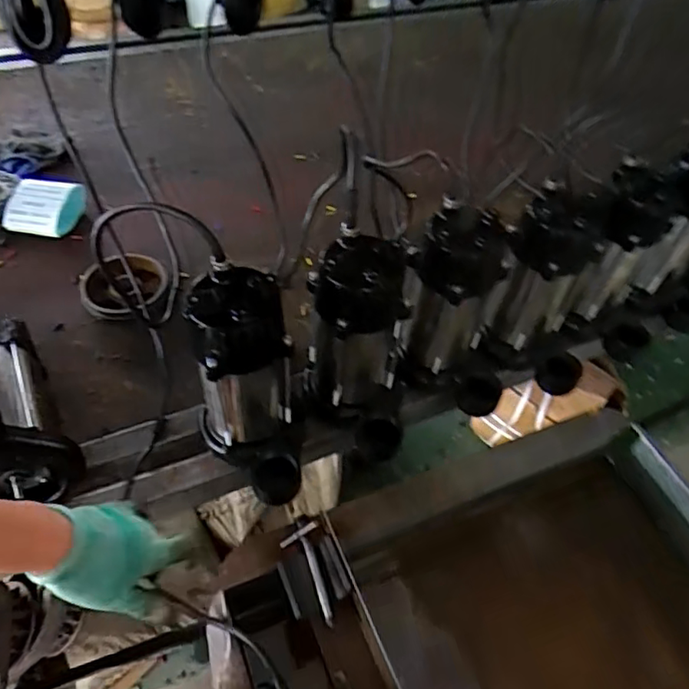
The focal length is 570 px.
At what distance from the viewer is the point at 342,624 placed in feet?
1.820

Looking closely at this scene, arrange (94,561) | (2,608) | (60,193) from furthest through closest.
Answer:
(2,608) → (60,193) → (94,561)

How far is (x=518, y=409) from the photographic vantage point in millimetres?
1423

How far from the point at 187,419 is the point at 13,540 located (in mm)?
284

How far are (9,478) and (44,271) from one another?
363 millimetres

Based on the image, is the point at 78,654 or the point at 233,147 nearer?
the point at 233,147

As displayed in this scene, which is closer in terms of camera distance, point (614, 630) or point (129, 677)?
point (614, 630)

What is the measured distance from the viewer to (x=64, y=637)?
1.142 metres

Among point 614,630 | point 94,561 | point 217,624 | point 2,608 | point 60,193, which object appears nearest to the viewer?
point 94,561

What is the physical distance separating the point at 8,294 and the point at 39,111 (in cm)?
50.0

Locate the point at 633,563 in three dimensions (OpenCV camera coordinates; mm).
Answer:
(358, 272, 703)

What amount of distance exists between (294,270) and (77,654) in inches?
35.50

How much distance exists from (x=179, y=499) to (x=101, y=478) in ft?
0.311

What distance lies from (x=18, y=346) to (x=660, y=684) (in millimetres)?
827

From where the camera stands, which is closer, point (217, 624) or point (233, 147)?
point (217, 624)

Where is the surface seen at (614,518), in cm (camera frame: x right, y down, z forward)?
(34.5, 22.2, 72.4)

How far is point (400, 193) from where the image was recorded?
956mm

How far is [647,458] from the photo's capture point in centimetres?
72.5

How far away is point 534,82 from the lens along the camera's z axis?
100.9 cm

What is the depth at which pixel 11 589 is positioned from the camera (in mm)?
1111

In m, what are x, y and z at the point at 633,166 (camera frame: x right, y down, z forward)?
(0.352, -0.217, 0.694)

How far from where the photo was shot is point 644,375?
175.1cm

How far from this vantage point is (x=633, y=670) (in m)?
0.653
